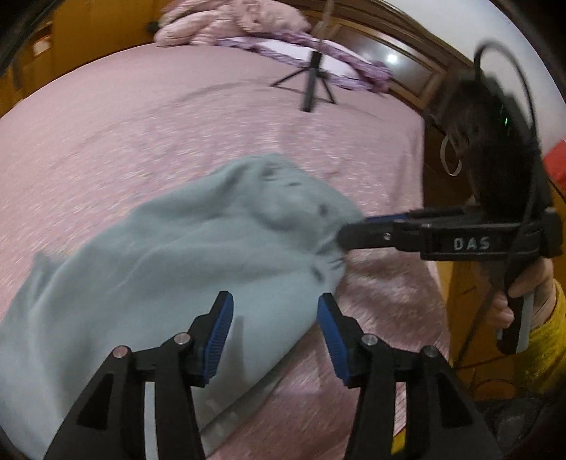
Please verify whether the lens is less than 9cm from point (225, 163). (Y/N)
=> N
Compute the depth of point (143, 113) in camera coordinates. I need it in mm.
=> 256mm
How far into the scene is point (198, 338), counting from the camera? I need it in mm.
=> 75mm
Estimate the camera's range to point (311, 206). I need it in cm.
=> 16.9cm
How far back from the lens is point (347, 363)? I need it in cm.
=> 6.6cm
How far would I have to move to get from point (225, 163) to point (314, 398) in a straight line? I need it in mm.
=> 237mm
